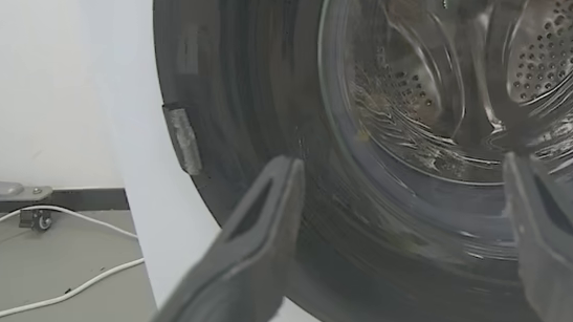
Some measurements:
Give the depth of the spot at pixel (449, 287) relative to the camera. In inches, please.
15.4 inches
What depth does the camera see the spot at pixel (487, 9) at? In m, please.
0.353 meters
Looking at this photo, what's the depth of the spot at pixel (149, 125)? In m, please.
0.398 meters
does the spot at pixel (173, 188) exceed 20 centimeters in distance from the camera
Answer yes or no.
Yes
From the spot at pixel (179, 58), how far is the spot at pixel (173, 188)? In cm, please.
11.8 centimeters
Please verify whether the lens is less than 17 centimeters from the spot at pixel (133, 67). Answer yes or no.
No
